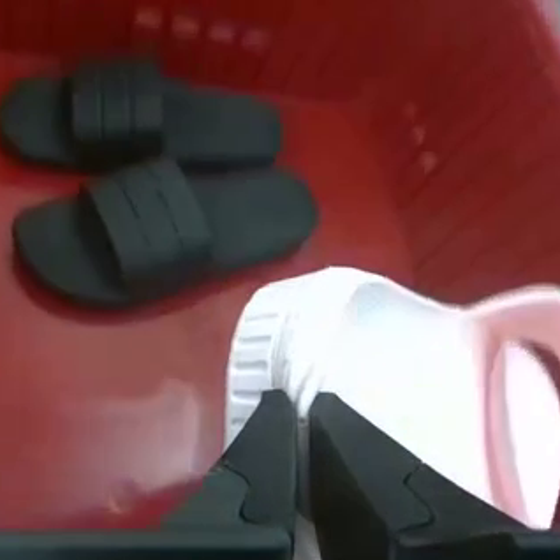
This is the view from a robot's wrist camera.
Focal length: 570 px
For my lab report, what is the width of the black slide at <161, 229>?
I'd say 9.5 centimetres.
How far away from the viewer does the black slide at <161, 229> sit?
The black slide at <161, 229> sits about 40.3 centimetres away.
